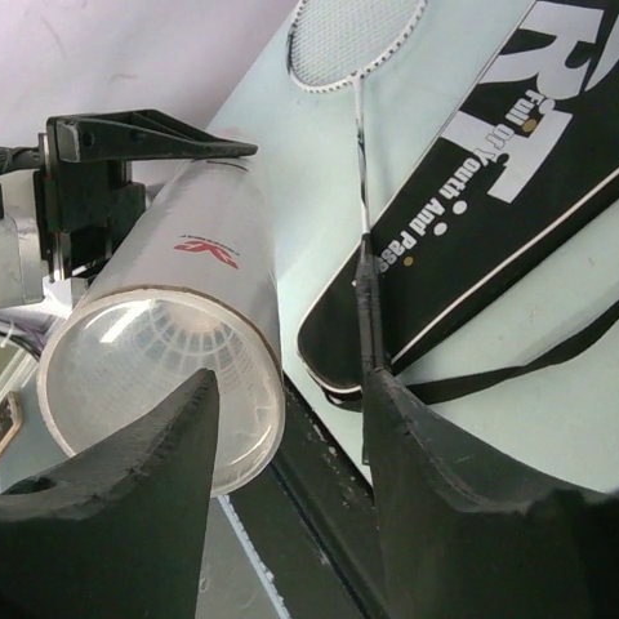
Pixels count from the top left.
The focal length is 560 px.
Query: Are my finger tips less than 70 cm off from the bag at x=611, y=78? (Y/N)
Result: Y.
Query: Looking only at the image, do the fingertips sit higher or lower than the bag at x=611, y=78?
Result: Lower.
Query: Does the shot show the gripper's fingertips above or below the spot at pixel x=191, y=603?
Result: Above.
